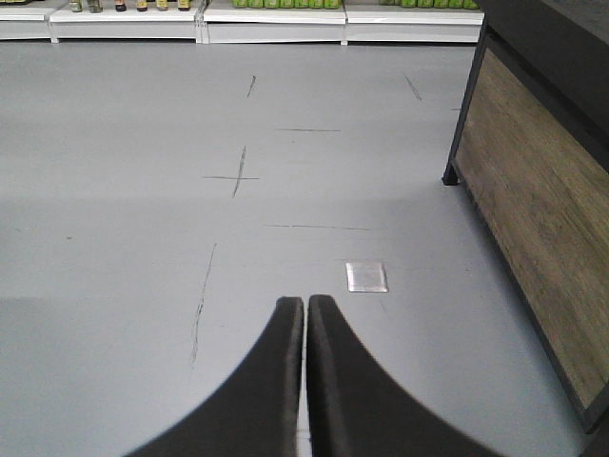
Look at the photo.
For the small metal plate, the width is 12 cm.
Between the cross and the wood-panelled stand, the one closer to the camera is the wood-panelled stand.
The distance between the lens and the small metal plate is 141 cm.
